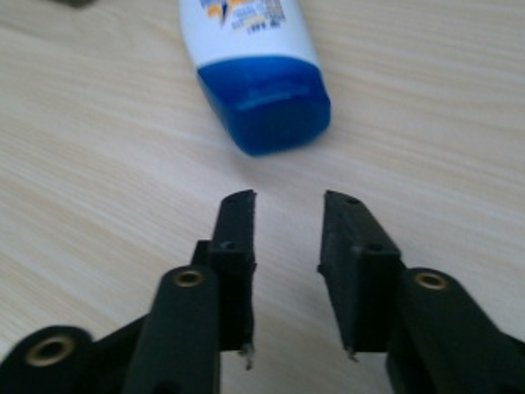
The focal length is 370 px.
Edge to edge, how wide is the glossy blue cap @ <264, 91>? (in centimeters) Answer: It measures about 4 centimeters.
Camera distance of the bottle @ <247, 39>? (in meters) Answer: The camera is 0.15 meters from the bottle @ <247, 39>.
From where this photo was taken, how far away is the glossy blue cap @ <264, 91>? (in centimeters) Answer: Roughly 14 centimeters from the viewpoint.
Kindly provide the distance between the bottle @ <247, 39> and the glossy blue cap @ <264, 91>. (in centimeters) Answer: They're about 3 centimeters apart.
